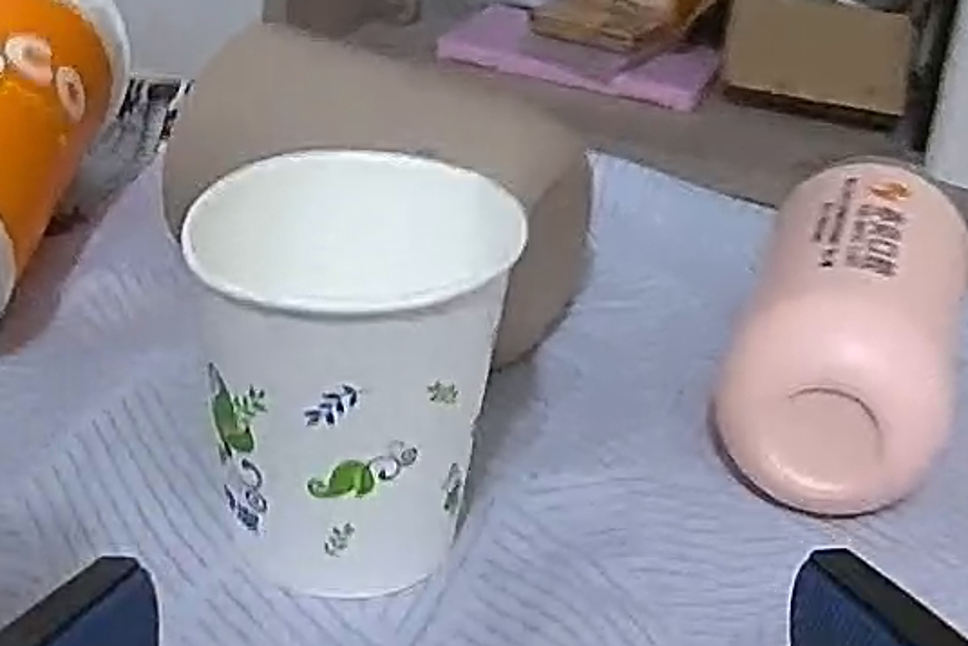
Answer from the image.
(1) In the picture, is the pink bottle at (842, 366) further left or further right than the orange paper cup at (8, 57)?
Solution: right
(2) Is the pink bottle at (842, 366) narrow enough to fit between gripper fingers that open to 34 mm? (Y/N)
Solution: N
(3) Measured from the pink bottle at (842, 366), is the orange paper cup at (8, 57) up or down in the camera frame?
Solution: up
